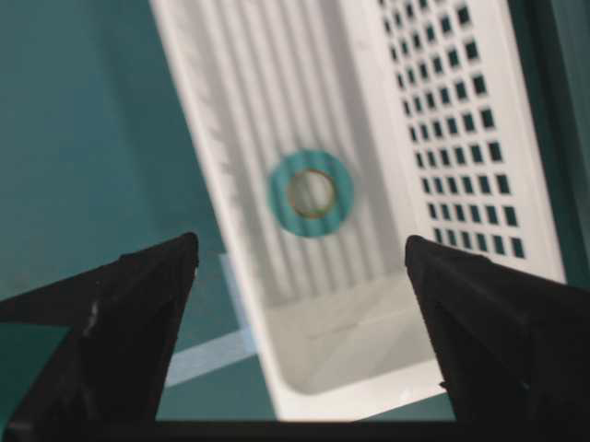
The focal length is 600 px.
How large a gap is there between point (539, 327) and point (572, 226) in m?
0.344

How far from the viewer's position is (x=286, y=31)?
363 millimetres

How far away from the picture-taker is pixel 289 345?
0.310 m

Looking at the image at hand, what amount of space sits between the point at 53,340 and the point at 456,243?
11.67 inches

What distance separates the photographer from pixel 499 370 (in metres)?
0.121

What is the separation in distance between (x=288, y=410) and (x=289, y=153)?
0.167 metres

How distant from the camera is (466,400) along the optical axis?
125mm

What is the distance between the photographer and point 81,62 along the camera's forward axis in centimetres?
34.6

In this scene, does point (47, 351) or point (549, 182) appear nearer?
point (47, 351)

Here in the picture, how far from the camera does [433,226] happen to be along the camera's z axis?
0.371 metres

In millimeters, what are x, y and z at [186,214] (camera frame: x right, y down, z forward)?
(-64, -9, 364)

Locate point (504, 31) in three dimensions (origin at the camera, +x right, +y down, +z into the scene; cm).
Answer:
(9.2, -8.5, 25.7)

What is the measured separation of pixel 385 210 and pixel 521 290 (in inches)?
10.95

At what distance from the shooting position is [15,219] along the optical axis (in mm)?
349

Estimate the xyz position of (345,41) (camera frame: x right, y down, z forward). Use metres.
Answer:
(0.033, -0.116, 0.369)

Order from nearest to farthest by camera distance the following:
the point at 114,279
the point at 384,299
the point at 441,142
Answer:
1. the point at 114,279
2. the point at 441,142
3. the point at 384,299

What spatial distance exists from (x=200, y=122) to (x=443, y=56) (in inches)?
5.50

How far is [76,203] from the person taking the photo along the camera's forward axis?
1.160ft

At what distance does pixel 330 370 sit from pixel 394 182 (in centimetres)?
14.8

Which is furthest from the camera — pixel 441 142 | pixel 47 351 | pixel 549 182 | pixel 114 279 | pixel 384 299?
pixel 549 182

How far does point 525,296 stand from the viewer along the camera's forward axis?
10.3cm

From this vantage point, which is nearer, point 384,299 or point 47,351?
point 47,351

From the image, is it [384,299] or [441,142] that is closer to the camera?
[441,142]
